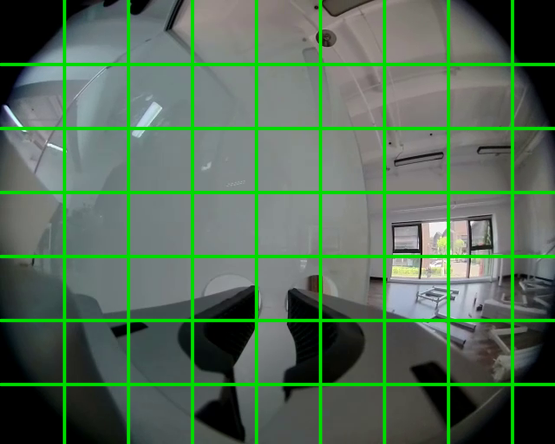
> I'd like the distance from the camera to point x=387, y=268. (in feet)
9.9 ft
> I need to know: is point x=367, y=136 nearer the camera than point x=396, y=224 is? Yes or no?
yes
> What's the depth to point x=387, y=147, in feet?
7.4 ft
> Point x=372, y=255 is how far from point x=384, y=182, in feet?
7.0 ft
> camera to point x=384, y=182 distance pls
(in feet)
9.8 ft
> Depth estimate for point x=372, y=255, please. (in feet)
10.9 ft
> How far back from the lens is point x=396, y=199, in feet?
9.2 ft
